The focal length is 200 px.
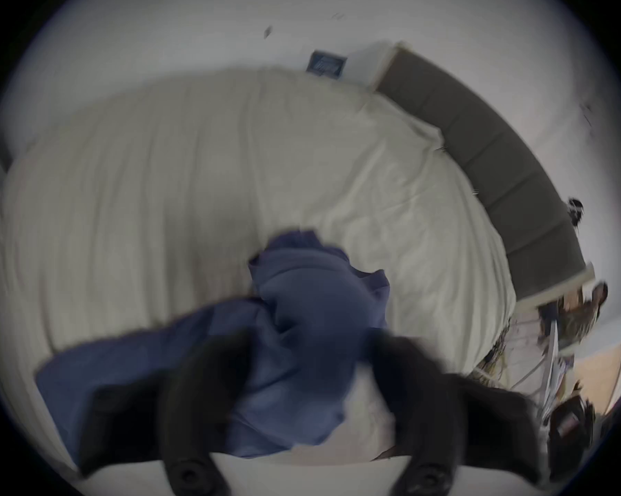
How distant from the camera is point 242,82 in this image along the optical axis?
1.350 ft

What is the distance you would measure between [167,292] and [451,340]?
0.449 meters

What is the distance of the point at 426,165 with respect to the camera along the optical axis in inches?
17.44

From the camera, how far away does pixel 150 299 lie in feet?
0.555

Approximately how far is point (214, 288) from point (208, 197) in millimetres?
127

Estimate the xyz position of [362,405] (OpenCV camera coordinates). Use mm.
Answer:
(67, 207, 195)

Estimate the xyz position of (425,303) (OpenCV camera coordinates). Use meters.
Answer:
(0.195, 0.094, 0.286)

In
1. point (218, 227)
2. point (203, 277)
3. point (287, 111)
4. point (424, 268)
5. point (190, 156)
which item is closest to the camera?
point (203, 277)

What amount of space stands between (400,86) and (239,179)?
2.850 ft

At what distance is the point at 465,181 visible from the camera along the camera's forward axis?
18.42 inches

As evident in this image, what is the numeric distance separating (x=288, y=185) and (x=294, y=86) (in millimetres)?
430

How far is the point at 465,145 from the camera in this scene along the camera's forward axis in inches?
18.19

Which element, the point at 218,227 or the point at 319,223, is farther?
the point at 319,223

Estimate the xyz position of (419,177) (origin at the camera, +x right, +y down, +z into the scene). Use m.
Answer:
(0.264, -0.173, 0.409)

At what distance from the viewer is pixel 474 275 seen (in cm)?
34.9

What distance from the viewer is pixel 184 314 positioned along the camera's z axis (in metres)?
0.178

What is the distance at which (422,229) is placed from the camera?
13.55 inches

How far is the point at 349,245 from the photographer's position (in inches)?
11.02

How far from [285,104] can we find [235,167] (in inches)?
10.52

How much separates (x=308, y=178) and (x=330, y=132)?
0.170 meters

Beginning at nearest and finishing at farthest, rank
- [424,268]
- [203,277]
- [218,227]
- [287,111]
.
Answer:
[203,277]
[218,227]
[424,268]
[287,111]

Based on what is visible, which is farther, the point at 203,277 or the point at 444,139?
the point at 444,139

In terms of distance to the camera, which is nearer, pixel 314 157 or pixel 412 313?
pixel 412 313
